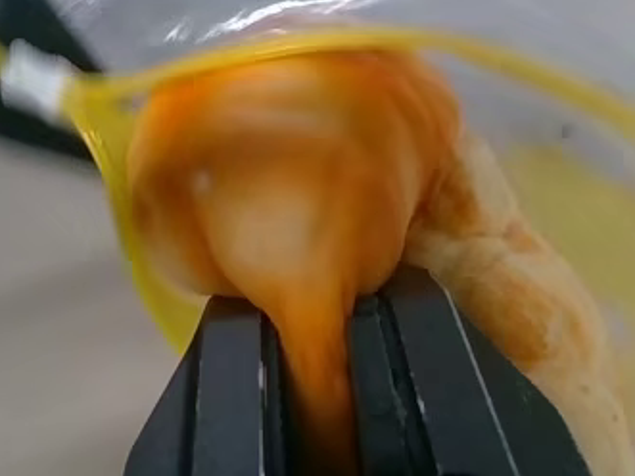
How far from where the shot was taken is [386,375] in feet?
0.228

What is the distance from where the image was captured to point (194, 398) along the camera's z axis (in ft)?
0.230

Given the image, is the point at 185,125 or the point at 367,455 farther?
the point at 185,125

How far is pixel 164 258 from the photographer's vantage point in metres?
0.088

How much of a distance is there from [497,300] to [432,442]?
42 mm

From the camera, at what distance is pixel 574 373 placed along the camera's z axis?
0.105 m

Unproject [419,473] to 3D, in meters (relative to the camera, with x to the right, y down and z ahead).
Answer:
(0.008, 0.019, 0.063)

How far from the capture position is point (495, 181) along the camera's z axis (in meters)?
0.115

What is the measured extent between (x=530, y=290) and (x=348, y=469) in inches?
1.85

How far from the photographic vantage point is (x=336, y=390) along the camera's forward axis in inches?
2.83

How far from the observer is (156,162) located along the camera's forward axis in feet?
0.286

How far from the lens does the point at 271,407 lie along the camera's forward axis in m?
0.068

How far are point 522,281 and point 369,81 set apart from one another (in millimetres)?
37

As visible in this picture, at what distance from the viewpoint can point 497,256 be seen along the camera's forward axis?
0.107 metres

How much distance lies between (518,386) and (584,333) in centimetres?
4.5

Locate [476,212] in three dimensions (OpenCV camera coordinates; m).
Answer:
(0.022, -0.004, 0.109)

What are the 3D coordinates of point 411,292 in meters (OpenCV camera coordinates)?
(0.010, 0.006, 0.081)

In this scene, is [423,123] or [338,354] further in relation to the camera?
[423,123]

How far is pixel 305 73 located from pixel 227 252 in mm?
22
